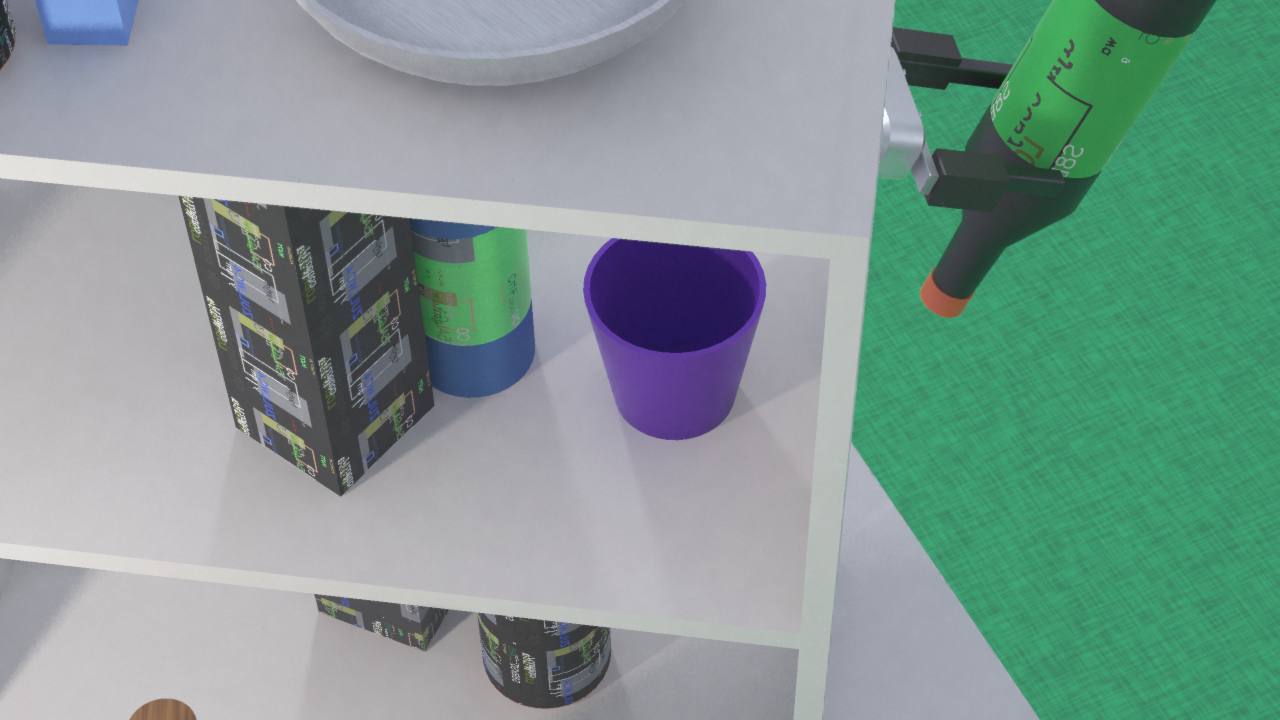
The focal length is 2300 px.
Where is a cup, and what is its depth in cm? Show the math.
Pixel: (673, 319)
Opposite edges: (595, 334), (749, 349)
Apparent span = √((749 - 595)² + (349 - 334)²) = 155 px
Real span ≈ 7.0 cm
Distance = focal length · real span / apparent span = 2300 · 7.0 / 155 = 103.9 cm
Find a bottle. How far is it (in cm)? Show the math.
Pixel: (1062, 121)
Opposite edges: (992, 100), (1099, 172)
Apparent span = √((1099 - 992)² + (172 - 100)²) = 129 px
Real span ≈ 7.4 cm
Distance = focal length · real span / apparent span = 2300 · 7.4 / 129 = 131.9 cm
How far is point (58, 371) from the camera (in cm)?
112.3
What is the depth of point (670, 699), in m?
1.310
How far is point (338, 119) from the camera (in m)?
0.855
